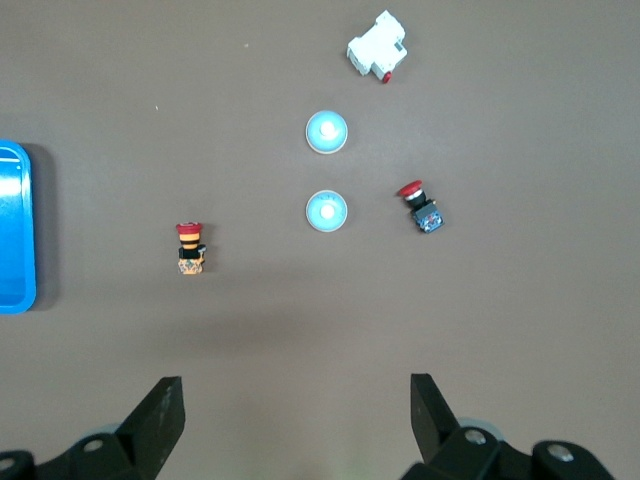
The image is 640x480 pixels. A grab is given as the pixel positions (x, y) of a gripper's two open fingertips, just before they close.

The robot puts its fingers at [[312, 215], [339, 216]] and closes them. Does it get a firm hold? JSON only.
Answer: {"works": false, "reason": "too_narrow"}

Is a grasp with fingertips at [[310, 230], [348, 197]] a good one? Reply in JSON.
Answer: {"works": true}

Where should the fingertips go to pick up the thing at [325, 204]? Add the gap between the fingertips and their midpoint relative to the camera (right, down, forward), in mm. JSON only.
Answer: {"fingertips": [[306, 227], [346, 193]], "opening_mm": 82, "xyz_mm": [6, -48, 600]}

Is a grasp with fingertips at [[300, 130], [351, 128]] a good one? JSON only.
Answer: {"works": true}

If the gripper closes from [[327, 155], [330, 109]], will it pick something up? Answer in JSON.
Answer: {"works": true}

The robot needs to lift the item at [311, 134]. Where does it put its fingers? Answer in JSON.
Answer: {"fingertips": [[300, 129], [352, 136]]}

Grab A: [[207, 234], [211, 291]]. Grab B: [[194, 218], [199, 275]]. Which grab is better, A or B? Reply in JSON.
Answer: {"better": "B", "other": "finger_hits_object"}

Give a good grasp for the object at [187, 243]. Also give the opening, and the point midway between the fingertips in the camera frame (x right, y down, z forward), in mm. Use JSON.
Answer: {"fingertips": [[177, 247], [213, 247]], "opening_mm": 57, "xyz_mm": [-199, 9, 605]}

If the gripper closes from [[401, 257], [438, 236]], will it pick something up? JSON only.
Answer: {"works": false, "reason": "misses"}

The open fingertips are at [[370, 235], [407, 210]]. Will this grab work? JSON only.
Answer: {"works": false, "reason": "finger_hits_object"}

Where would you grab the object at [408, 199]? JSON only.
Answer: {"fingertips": [[403, 216], [436, 197]]}

